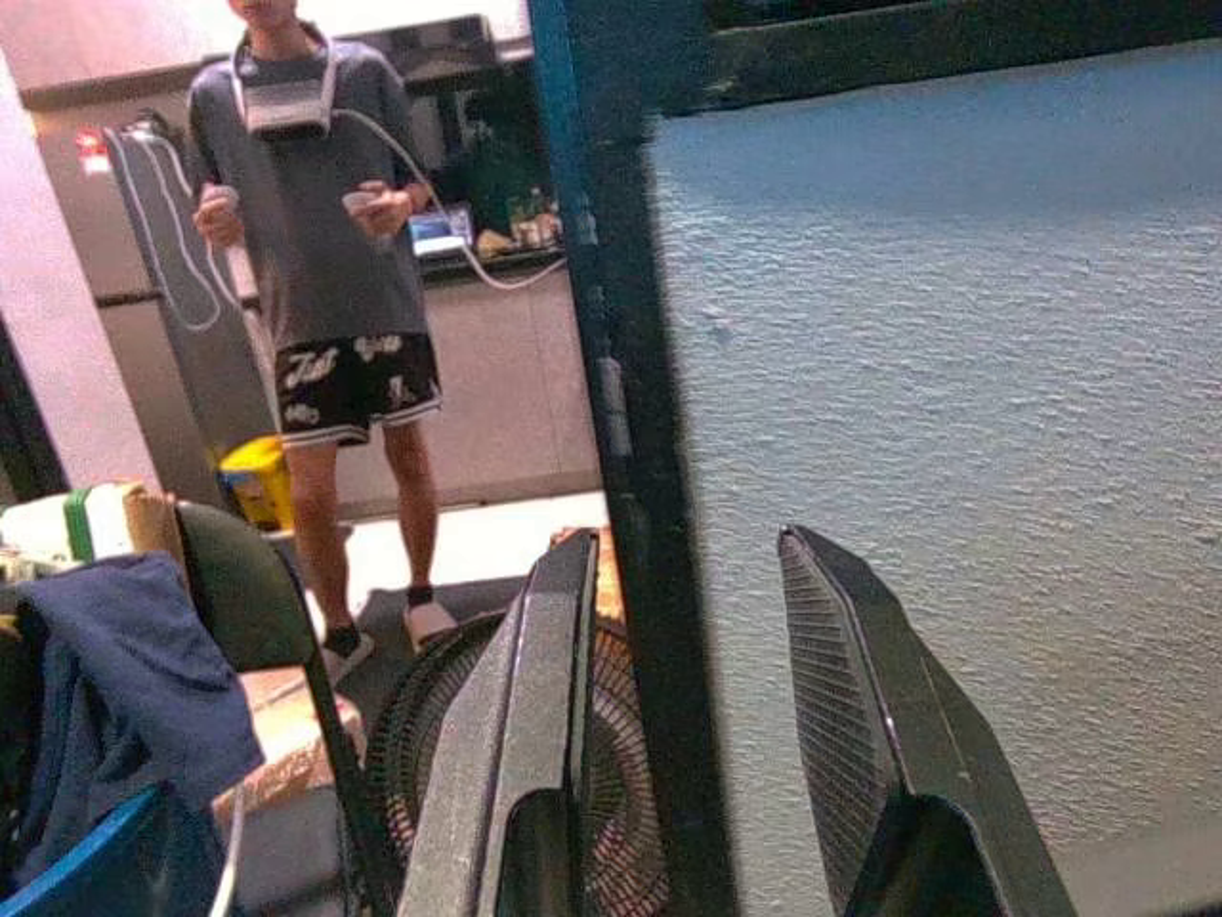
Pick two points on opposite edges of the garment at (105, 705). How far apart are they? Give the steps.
Physical size ~ 13.3 cm
Opposite edges: (67, 574), (132, 794)
Apparent size = sqrt((132 - 67)**2 + (794 - 574)**2) = 229 px
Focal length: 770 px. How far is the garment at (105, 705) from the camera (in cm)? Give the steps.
Distance from the camera = focal length * physical size / apparent size = 770 * 13.3 / 229 = 44.7 cm
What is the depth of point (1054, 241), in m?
0.26
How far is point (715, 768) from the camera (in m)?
0.32
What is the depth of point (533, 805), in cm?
6.6
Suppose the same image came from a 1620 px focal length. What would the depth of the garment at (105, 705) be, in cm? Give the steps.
Distance from the camera = focal length * physical size / apparent size = 1620 * 13.3 / 229 = 94.1 cm
